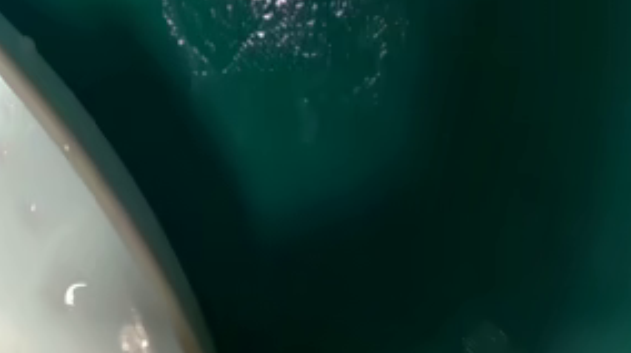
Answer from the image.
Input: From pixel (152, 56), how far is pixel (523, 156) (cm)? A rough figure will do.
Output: 4
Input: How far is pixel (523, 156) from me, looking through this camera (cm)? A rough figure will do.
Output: 8
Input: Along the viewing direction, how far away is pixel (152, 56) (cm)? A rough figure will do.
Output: 8
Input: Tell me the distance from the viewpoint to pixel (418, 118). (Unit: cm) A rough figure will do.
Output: 8
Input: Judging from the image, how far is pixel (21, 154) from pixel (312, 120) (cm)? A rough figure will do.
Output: 4
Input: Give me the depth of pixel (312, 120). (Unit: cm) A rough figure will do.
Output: 9
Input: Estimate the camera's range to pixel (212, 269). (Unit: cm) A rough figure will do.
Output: 9
